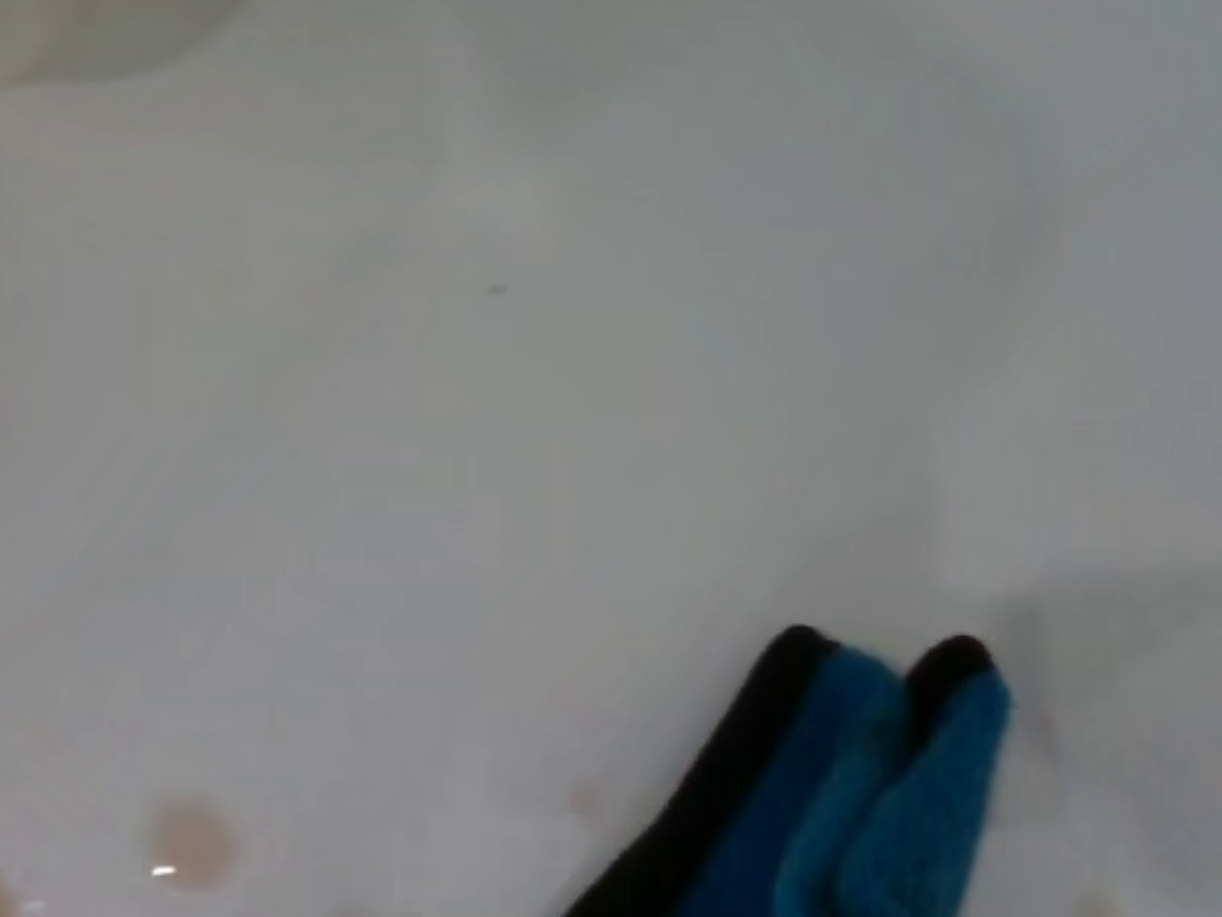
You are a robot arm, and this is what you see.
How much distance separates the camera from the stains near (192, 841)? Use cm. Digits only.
23.0
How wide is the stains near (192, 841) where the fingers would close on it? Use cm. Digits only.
1.4
